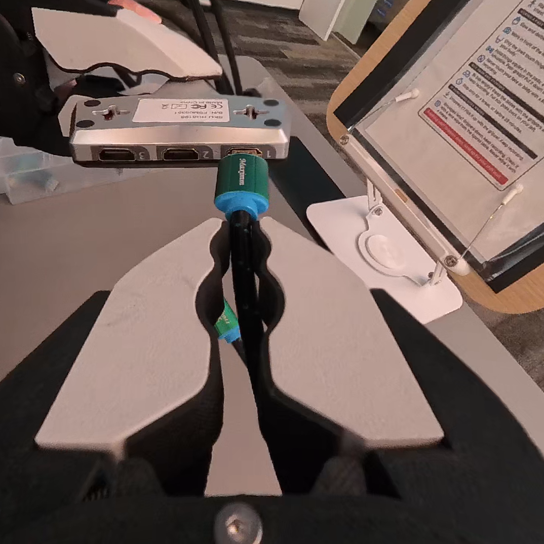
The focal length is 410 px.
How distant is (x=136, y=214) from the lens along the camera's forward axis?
19.27 inches

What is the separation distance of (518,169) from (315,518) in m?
0.43

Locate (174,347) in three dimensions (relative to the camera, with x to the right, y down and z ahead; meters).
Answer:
(-0.020, 0.015, 0.080)

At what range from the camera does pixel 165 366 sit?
0.250 ft

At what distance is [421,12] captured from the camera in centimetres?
45.6

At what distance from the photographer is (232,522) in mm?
54

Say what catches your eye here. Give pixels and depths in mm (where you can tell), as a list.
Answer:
- silver HDMI switch (179, 127): 160 mm
- clear plastic box (21, 175)
- green HDMI plug (239, 185): 142 mm

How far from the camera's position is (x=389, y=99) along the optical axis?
18.78 inches

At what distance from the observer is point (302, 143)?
2.382 ft

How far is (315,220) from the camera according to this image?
602 millimetres

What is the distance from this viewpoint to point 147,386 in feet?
0.24

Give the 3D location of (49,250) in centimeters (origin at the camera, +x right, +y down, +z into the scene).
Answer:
(-23.8, -2.4, 41.8)
